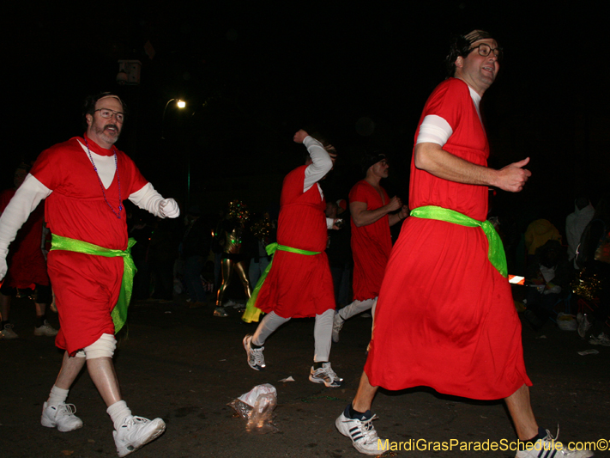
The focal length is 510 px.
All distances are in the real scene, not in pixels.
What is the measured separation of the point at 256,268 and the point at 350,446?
23.4 ft

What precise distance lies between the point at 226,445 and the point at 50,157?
1.93 m

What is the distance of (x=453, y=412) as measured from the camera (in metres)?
3.50

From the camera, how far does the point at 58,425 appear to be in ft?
10.4

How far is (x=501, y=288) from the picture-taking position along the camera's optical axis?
2.55 m

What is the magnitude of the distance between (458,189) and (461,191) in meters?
0.02

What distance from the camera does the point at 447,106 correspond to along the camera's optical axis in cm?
250

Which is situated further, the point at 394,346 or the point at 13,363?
the point at 13,363

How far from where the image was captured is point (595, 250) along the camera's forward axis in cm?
652

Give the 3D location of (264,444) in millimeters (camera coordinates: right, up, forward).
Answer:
(-231, -1238, 2948)

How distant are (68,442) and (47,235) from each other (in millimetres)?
4388

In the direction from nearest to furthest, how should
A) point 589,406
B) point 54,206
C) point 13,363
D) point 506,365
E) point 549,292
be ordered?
1. point 506,365
2. point 54,206
3. point 589,406
4. point 13,363
5. point 549,292

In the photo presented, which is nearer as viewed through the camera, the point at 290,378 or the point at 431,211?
the point at 431,211

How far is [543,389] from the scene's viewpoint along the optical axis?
4.15 meters

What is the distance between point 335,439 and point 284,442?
305 mm

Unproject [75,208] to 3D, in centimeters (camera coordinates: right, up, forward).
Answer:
(-134, 12, 302)

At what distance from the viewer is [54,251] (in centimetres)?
300

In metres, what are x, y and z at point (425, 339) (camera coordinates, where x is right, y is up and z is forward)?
(0.60, -0.55, 2.54)

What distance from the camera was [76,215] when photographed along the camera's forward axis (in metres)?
3.01

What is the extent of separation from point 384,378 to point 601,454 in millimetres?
1382

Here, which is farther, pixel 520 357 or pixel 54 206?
pixel 54 206

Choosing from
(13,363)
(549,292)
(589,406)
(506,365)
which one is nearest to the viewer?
(506,365)

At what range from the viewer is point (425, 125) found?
2.50 metres
